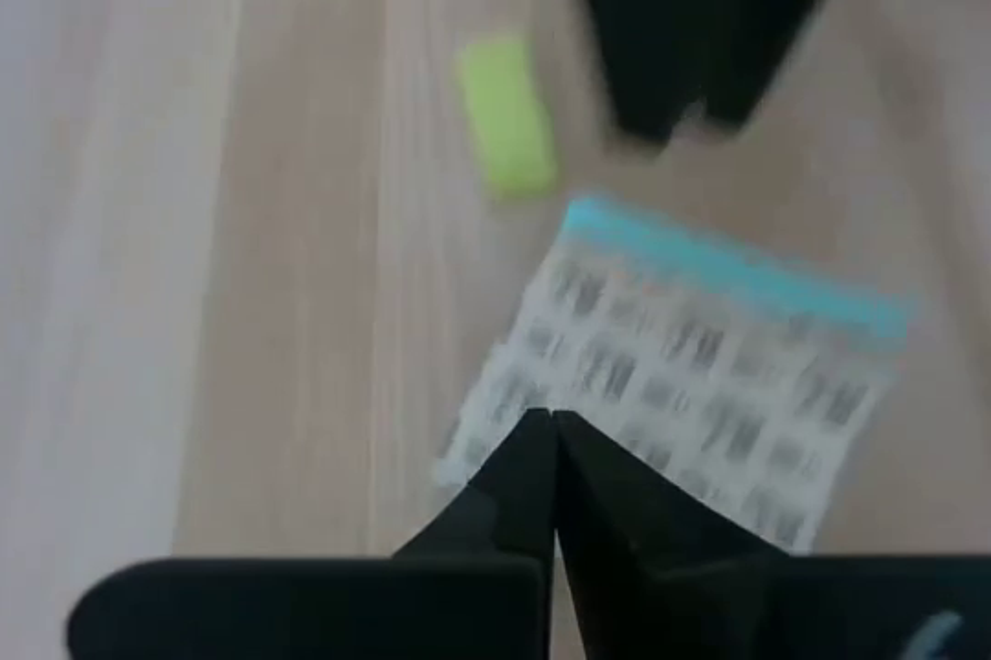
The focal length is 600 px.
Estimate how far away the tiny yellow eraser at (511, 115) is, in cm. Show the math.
True span ≈ 2.3 cm
Endpoints: (468, 127), (544, 107)
Span in the image = √((544 − 468)² + (127 − 107)²) = 79 px
Distance from the camera = focal length × true span / span in the image = 600 × 2.3 / 79 = 17.5 cm
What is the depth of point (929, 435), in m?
0.132
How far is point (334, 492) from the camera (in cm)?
14.1
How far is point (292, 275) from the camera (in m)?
0.162
